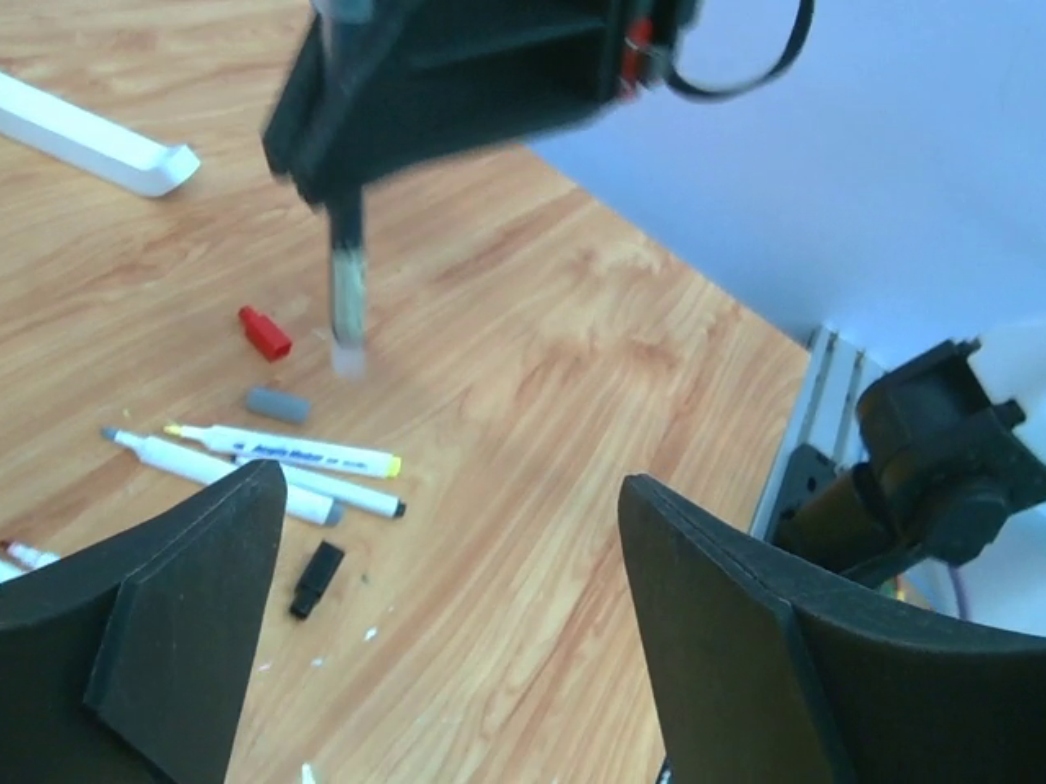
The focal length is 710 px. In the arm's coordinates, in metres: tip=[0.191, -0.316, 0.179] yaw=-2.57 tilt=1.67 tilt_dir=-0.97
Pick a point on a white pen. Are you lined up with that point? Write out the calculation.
White pen: at (229, 445)
Where the gripper would land, going straight down: (288, 752)
Error right in the image ≈ -0.053 m
Error up in the image ≈ 0.125 m
Image right, in the arm's axes = (cos(yaw), sin(yaw)) = (cos(-2.57), sin(-2.57)) = (-0.841, -0.541)
Image up, in the arm's axes = (-sin(yaw), cos(yaw)) = (0.541, -0.841)
Move = error right × image right + error up × image up = -0.053 × (-0.841, -0.541) + 0.125 × (0.541, -0.841) = (0.112, -0.076) m
New position = tip + move = (0.191, -0.316) + (0.112, -0.076) = (0.303, -0.392) m
Length of the move = √(0.112² + (-0.076)²) = 0.135 m
Lined up (within 0.02 m)? 0.135 ≥ 0.02, so no
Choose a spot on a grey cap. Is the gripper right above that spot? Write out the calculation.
Grey cap: at (273, 404)
Where the gripper would land, going straight down: (288, 752)
Error right in the image ≈ -0.039 m
Error up in the image ≈ 0.155 m
Image right, in the arm's axes = (cos(yaw), sin(yaw)) = (cos(-2.57), sin(-2.57)) = (-0.841, -0.541)
Image up, in the arm's axes = (-sin(yaw), cos(yaw)) = (0.541, -0.841)
Move = error right × image right + error up × image up = -0.039 × (-0.841, -0.541) + 0.155 × (0.541, -0.841) = (0.117, -0.109) m
New position = tip + move = (0.191, -0.316) + (0.117, -0.109) = (0.308, -0.425) m
Length of the move = √(0.117² + (-0.109)²) = 0.160 m
Lined up (within 0.02 m)? 0.160 ≥ 0.02, so no
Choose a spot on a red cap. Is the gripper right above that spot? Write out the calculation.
Red cap: at (268, 338)
Where the gripper would land, going straight down: (288, 752)
Error right in the image ≈ -0.050 m
Error up in the image ≈ 0.195 m
Image right, in the arm's axes = (cos(yaw), sin(yaw)) = (cos(-2.57), sin(-2.57)) = (-0.841, -0.541)
Image up, in the arm's axes = (-sin(yaw), cos(yaw)) = (0.541, -0.841)
Move = error right × image right + error up × image up = -0.050 × (-0.841, -0.541) + 0.195 × (0.541, -0.841) = (0.148, -0.137) m
New position = tip + move = (0.191, -0.316) + (0.148, -0.137) = (0.339, -0.453) m
Length of the move = √(0.148² + (-0.137)²) = 0.202 m
Lined up (within 0.02 m)? 0.202 ≥ 0.02, so no
